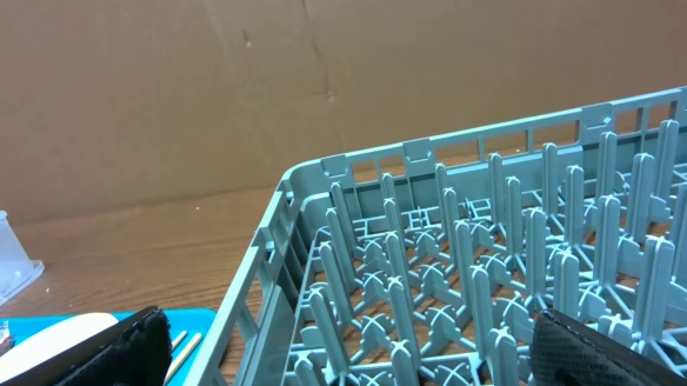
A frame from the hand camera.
Question: I'd like to know the distance between pixel (x=619, y=77) and pixel (x=121, y=162).
(A) 82 cm
(B) 163 cm
(C) 637 cm
(D) 322 cm
Answer: A

Question: I'd like to know the distance between pixel (x=465, y=378) and pixel (x=629, y=67).
(A) 50 cm
(B) 34 cm
(C) 23 cm
(D) 74 cm
Answer: A

Question: I'd like to know the distance between pixel (x=685, y=66) and pixel (x=171, y=260).
(A) 50 cm
(B) 34 cm
(C) 22 cm
(D) 75 cm
Answer: D

Question: how far away is pixel (x=465, y=378) from the camera in this shot
(A) 12 cm
(B) 6 cm
(C) 3 cm
(D) 26 cm
Answer: D

Question: Estimate depth: pixel (x=171, y=260).
(A) 107 cm
(B) 53 cm
Answer: B

Question: Pixel (x=685, y=66) vs pixel (x=121, y=162), which is nearer the lens?
(A) pixel (x=685, y=66)
(B) pixel (x=121, y=162)
Answer: A

Question: Depth-wise, pixel (x=619, y=77) or pixel (x=641, y=102): which comes first?
(A) pixel (x=619, y=77)
(B) pixel (x=641, y=102)
Answer: B

